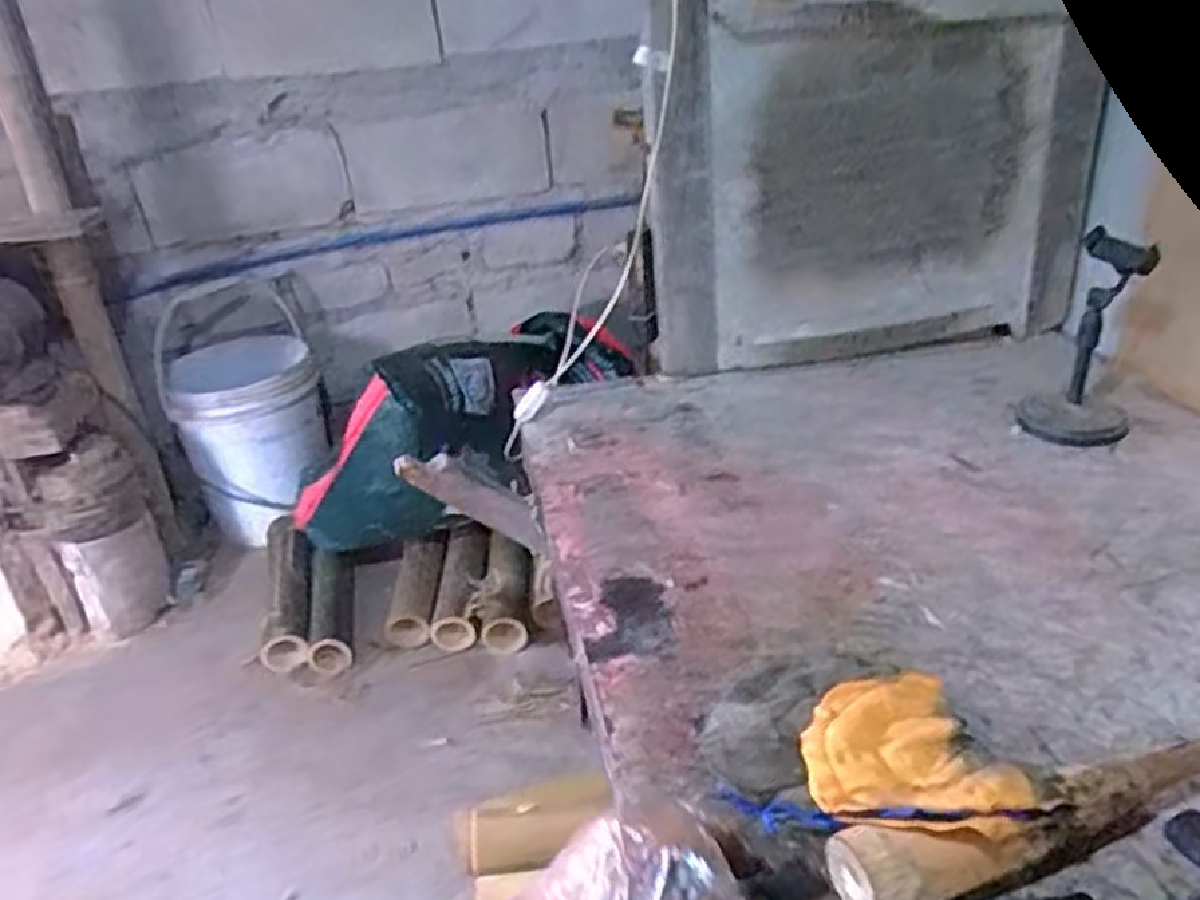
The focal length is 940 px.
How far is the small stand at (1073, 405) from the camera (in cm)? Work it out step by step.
Edges: (1132, 242), (1062, 444)
Actual size: about 23.2 cm
Size in the image = sqrt((1132 - 1062)^2 + (444 - 242)^2) = 214 px
Depth = focal length * actual size / size in the image = 940 * 23.2 / 214 = 101.9 cm
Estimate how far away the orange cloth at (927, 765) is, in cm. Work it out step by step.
Edges: (807, 777), (1055, 803)
Actual size: about 15.5 cm
Size in the image = sqrt((1055 - 807)^2 + (803 - 777)^2) = 249 px
Depth = focal length * actual size / size in the image = 940 * 15.5 / 249 = 58.5 cm
